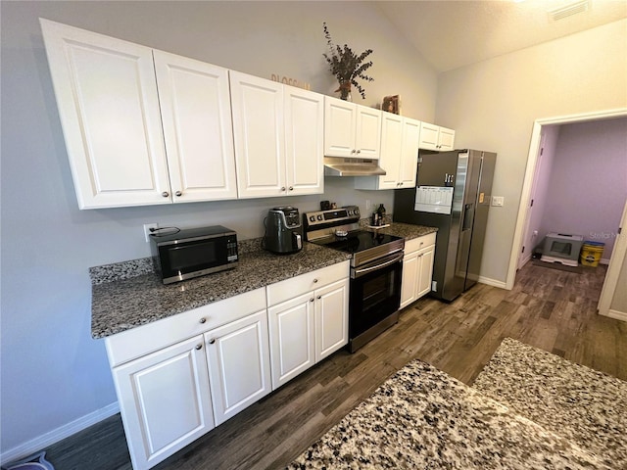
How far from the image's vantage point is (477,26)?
111 inches

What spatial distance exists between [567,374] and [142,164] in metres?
3.44

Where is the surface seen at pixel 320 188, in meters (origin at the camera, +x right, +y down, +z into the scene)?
(0.06, -0.40, 2.21)

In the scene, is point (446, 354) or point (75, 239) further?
point (446, 354)

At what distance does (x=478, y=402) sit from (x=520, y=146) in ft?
12.1

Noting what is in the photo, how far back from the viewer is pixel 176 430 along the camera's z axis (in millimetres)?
1430

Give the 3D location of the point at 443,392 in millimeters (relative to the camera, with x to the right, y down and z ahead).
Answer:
(371, 449, 731)

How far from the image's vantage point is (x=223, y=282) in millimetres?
1564

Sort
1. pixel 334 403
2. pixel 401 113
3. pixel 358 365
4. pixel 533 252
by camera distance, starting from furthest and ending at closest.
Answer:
pixel 533 252, pixel 401 113, pixel 358 365, pixel 334 403

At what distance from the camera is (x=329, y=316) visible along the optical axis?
2.09m

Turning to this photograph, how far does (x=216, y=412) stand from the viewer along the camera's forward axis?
157 cm

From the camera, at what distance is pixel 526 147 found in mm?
3186

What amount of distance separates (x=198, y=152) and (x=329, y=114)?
3.72 feet

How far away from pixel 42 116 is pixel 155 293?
111cm

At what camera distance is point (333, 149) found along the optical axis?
223 cm

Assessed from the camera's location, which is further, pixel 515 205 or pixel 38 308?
pixel 515 205

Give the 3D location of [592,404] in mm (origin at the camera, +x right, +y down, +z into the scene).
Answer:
(1960, 1195, 1801)

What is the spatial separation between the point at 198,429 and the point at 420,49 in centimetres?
454

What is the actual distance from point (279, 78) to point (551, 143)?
16.1 ft

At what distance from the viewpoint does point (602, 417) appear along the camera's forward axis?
1.71 metres

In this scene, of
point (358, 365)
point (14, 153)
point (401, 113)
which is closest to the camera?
point (14, 153)

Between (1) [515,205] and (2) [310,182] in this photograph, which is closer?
(2) [310,182]

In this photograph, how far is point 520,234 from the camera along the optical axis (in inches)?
133
